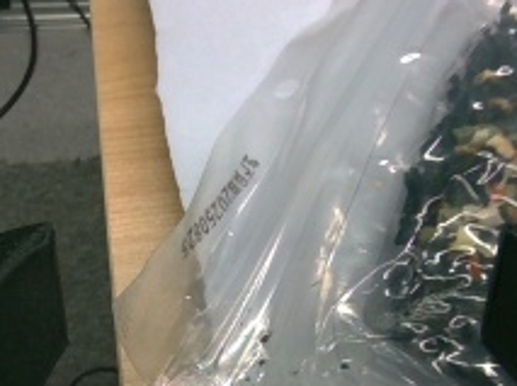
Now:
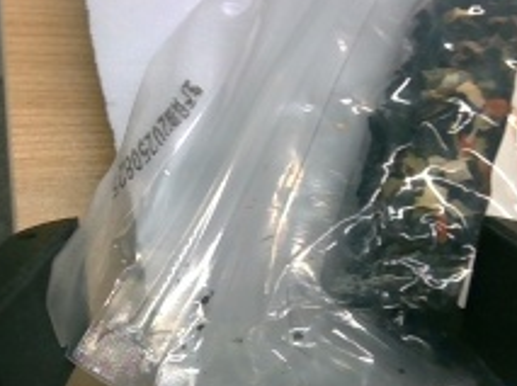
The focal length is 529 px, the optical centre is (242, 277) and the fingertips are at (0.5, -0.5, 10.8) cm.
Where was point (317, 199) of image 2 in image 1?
[359, 247]
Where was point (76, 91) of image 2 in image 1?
[158, 179]
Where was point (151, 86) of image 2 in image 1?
[216, 162]
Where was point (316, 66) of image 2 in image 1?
[356, 134]
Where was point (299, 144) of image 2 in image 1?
[342, 203]
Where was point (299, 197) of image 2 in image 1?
[343, 247]
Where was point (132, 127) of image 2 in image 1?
[199, 197]
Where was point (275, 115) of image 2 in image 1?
[320, 179]
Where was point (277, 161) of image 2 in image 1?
[323, 218]
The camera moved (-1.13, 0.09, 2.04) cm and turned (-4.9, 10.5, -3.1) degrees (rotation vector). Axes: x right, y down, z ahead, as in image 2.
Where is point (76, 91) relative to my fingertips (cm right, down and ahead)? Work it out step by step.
In image 1: (158, 179)
Lens distortion: small
With the camera's turn undone = (158, 179) rotated by (4.9, -10.5, 3.1) degrees = (59, 118)
Parallax in y = 118 - 91 = 27 px
Pixels from centre = 118 - 277 = -159 px
Depth = (focal length * move down - pixels from centre * move ahead) / parallax = (529 * 0.09 - (-159) * 2.04) / 27 = (47.61 - (-324.36)) / 27 = 371.97 / 27 = 13.8 cm
Right of the camera = (x - centre x) * depth / focal length = (76 - 242) * 13.8 / 529 = -4.3 cm
Down from the camera = (y - centre y) * depth / focal length = (91 - 277) * 13.8 / 529 = -4.9 cm
Offset = (right, down, depth) - fingertips = (-4.3, -4.9, 13.8) - (0.5, -0.5, 10.8) = (-4.8, -4.4, 3.0) cm
Between the fingers? no
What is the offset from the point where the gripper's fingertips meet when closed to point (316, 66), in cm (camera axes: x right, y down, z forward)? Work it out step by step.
In image 1: (356, 134)
Lens distortion: small
With the camera's turn undone = (356, 134) rotated by (4.9, -10.5, 3.1) degrees = (268, 92)
Parallax in x = 268 - 316 = -48 px
Pixels from centre = 268 - 242 = 26 px
Depth = (focal length * move right - pixels from centre * move ahead) / parallax = (529 * (-1.13) - 26 * 2.04) / (-48) = (-597.77 - 53.04) / (-48) = -650.81 / (-48) = 13.6 cm
Right of the camera = (x - centre x) * depth / focal length = (316 - 242) * 13.6 / 529 = 1.9 cm
Down from the camera = (y - centre y) * depth / focal length = (66 - 277) * 13.6 / 529 = -5.4 cm
Offset = (right, down, depth) - fingertips = (1.9, -5.4, 13.6) - (0.5, -0.5, 10.8) = (1.4, -4.9, 2.8) cm
Between the fingers? no
